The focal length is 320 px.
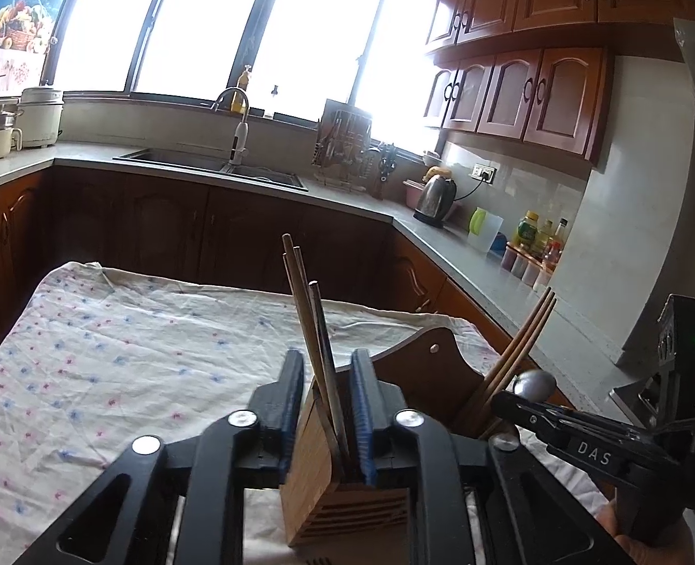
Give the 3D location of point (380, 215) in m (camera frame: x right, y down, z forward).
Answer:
(0.129, -0.262, 1.227)

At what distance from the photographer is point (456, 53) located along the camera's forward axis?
1.238m

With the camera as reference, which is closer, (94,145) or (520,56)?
(520,56)

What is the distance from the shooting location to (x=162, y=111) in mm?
1283

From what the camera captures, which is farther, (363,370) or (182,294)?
(182,294)

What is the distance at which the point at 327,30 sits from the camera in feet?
4.733

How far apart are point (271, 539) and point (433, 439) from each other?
0.693ft

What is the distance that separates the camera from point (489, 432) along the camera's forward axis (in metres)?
0.206

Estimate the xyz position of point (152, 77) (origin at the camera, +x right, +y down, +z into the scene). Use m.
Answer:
(-1.101, -1.188, 1.305)

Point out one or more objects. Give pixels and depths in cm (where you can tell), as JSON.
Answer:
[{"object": "light bamboo slotted holder", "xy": [339, 503], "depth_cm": 15.3}, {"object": "dark wooden curved holder", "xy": [423, 368], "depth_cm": 20.3}, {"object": "cloth-covered table", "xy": [79, 368], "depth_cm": 24.6}, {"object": "sink", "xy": [215, 167]}]

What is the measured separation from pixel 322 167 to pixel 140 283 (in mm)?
1220

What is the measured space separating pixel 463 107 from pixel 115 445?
1657 millimetres

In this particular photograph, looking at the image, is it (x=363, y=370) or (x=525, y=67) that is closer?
(x=363, y=370)

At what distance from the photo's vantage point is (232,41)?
1.341 m

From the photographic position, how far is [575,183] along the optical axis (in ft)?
3.209

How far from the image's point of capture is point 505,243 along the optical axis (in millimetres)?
1303

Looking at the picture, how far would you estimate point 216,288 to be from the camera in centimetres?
45.9

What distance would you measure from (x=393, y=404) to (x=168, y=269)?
126.2cm
